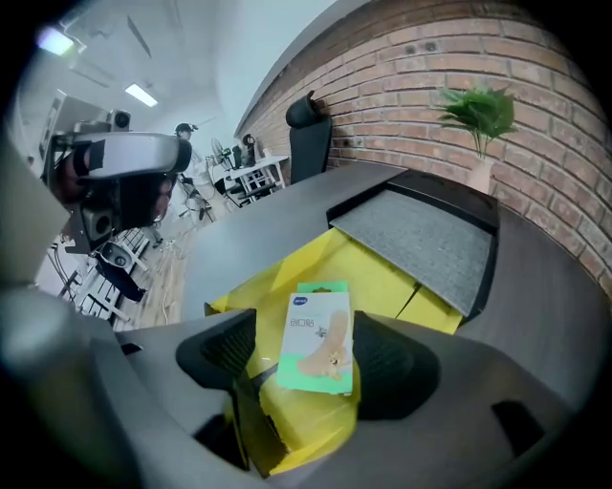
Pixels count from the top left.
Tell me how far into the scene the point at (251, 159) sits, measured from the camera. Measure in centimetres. 144.1cm
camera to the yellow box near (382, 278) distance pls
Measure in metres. 0.185m
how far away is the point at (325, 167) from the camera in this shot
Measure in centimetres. 70.7cm
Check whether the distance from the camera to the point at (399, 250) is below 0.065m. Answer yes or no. no
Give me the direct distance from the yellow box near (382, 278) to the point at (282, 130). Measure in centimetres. 152.8cm
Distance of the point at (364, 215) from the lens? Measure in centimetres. 20.4cm
